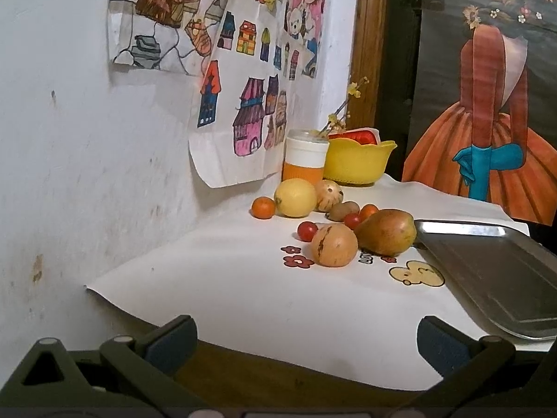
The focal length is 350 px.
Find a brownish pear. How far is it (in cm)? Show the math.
Position in the image: (387, 232)
Opposite edges: (380, 210), (392, 256)
Size in pixels = sqrt((392 - 380)^2 + (256 - 210)^2) = 48 px
Real size ≈ 5.3 cm
Distance = focal length * real size / size in pixels = 350 * 5.3 / 48 = 38.6 cm
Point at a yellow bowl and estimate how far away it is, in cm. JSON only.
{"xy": [351, 163], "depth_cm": 70.7}
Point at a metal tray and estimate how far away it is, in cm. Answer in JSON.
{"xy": [504, 276], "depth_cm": 36.6}
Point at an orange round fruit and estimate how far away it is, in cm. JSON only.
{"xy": [263, 207], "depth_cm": 45.9}
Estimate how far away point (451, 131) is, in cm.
102.5
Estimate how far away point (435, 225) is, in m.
0.501
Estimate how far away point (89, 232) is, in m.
0.243
